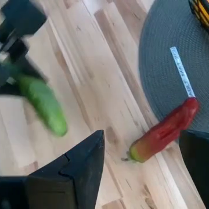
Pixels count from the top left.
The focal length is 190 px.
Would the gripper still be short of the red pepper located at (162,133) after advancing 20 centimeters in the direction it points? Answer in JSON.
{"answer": false}
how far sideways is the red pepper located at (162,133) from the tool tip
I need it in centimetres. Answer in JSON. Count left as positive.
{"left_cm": -4.3}
